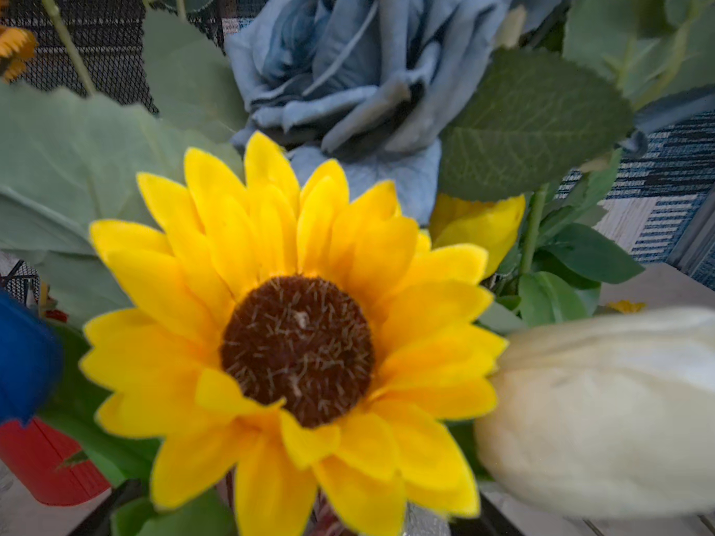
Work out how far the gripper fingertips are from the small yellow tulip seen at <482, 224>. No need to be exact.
Around 4 inches.
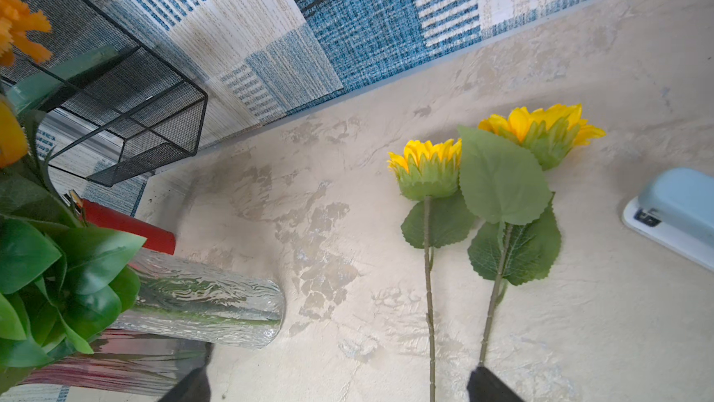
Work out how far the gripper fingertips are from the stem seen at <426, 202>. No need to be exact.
Around 9 inches.
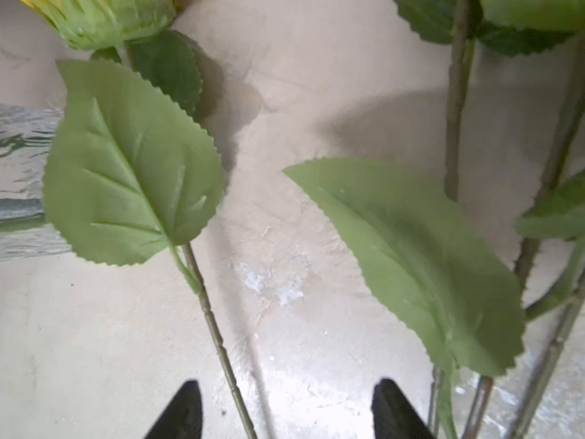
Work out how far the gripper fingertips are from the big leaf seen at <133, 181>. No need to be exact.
Around 3 inches.
